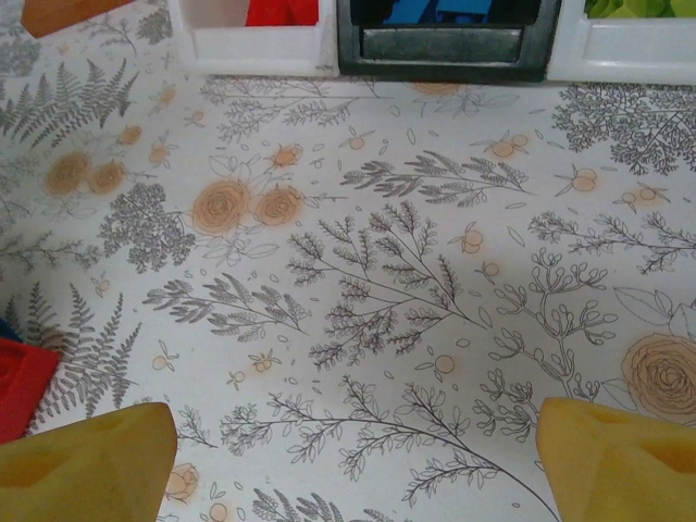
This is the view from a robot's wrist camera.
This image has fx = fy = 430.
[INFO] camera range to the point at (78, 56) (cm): 39.1
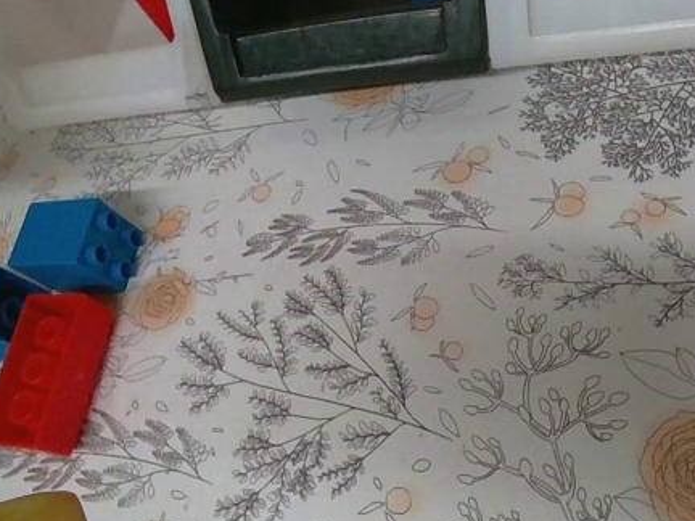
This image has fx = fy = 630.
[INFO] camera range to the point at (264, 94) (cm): 27.8
